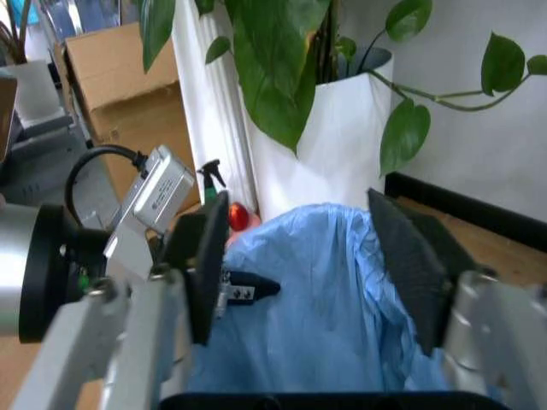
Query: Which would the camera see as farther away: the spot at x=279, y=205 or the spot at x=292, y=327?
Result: the spot at x=279, y=205
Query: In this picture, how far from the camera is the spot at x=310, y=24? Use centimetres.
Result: 34.6 centimeters
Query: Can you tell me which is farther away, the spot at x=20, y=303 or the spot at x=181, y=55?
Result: the spot at x=181, y=55
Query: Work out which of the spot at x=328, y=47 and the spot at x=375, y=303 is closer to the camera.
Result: the spot at x=375, y=303
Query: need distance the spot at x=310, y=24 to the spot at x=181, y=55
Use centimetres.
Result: 61.9 centimeters
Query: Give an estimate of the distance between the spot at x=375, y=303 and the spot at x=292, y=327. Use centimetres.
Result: 8.1 centimeters
